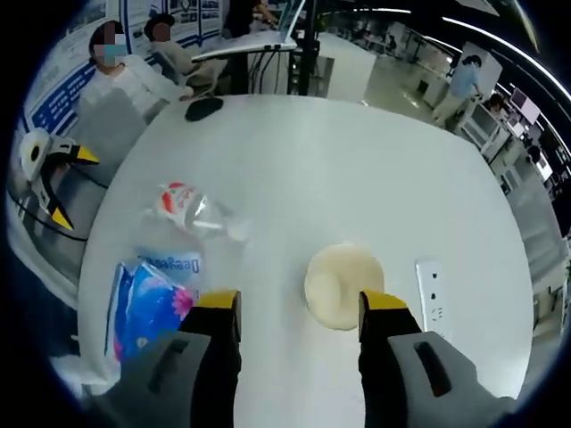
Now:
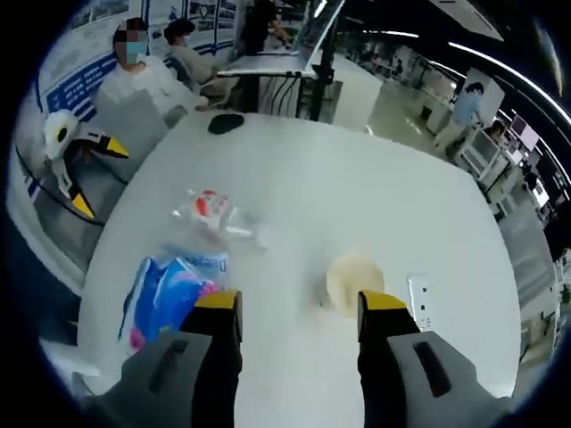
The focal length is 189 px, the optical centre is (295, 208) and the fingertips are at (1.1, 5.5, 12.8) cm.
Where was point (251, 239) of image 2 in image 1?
[223, 234]
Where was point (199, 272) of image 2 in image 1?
[167, 276]
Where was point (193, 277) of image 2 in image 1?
[162, 283]
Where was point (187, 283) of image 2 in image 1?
[157, 290]
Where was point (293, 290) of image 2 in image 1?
[275, 289]
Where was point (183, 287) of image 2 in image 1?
[153, 295]
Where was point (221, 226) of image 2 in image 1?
[188, 221]
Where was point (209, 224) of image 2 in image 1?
[175, 221]
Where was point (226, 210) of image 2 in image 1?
[191, 204]
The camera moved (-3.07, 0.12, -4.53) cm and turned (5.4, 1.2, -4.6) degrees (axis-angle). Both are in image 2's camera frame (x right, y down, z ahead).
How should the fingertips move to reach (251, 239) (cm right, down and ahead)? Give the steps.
In image 1: (223, 234)
Lens distortion: small
With the camera's turn undone = (223, 234) rotated by (-5.4, -1.2, 4.6) degrees = (215, 247)
Shift in x = 215 - 251 = -36 px
Pixels from centre = 215 - 295 = -80 px
Depth = (focal length · move right - pixels from centre · move ahead) / shift = (189 · (-3.07) - (-80) · (-4.53)) / (-36) = (-580.23 - 362.4) / (-36) = -942.63 / (-36) = 26.2 cm
Right of the camera ≈ -6.4 cm
Down from the camera ≈ 4.5 cm
Offset = (right, down, depth) - fingertips = (-6.4, 4.5, 26.2) - (1.1, 5.5, 12.8) = (-7.5, -1.0, 13.4) cm
Would the fingertips close on that exact spot? no
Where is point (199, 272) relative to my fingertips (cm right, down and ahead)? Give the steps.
In image 1: (167, 276)
Lens distortion: too large to triangulate
Estimated depth ≈ 18.8 cm
Right of the camera ≈ -11.1 cm
Down from the camera ≈ 7.4 cm
Offset = (right, down, depth) - fingertips = (-11.1, 7.4, 18.8) - (1.1, 5.5, 12.8) = (-12.2, 1.9, 6.0) cm
Would the fingertips close on that exact spot? no
